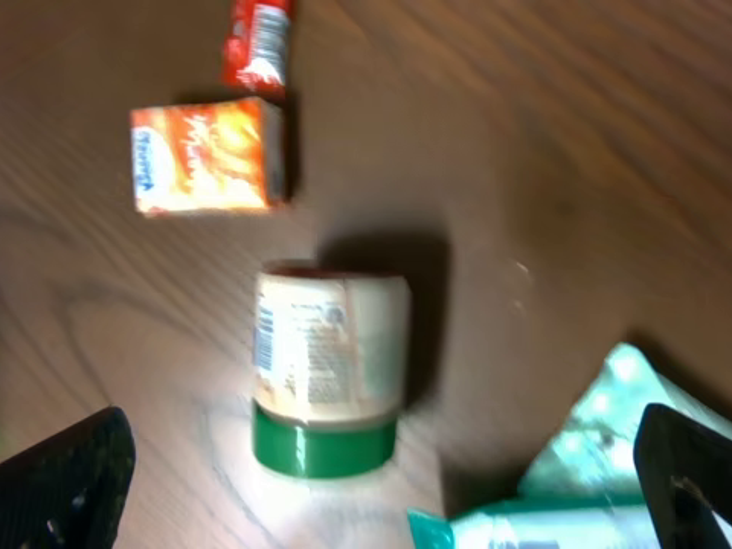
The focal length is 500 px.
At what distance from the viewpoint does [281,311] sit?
0.646ft

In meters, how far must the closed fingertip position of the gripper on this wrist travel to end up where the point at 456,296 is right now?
0.16

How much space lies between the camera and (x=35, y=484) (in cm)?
7.5

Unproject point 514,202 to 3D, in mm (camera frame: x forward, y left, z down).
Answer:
(235, -71, -35)

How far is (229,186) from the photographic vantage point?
23.8 cm

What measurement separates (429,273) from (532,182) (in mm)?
66

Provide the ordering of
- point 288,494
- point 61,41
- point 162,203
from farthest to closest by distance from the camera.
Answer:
point 61,41 > point 288,494 > point 162,203

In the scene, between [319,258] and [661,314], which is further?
[319,258]

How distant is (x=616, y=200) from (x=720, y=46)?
0.256ft

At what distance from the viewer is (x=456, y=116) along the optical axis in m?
0.24

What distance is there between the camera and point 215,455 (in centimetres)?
28.3

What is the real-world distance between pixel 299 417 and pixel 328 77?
0.553 ft

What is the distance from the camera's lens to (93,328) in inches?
11.77

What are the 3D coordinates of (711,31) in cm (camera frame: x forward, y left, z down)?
(21.1, -15.2, -10.7)

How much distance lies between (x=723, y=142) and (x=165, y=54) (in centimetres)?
28.5

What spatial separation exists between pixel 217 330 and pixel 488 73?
0.20 metres

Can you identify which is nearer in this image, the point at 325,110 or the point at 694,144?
the point at 694,144

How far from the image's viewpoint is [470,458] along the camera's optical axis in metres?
0.25

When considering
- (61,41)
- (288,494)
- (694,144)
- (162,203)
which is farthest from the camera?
(61,41)

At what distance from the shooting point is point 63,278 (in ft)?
0.99

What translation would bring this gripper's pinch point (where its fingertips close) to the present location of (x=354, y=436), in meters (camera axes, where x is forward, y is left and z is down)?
(0.103, 0.007, 0.030)

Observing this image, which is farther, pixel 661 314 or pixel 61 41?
pixel 61 41

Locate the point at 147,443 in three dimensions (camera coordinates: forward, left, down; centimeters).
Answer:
(29.4, 12.9, 9.9)

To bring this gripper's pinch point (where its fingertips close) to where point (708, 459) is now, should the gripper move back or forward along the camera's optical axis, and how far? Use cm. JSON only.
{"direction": "back", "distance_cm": 2.4}

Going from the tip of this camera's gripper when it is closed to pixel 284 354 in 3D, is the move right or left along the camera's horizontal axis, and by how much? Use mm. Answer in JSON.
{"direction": "left", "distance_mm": 34}

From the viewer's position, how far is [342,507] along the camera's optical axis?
10.43 inches

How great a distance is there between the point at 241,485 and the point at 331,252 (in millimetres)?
142
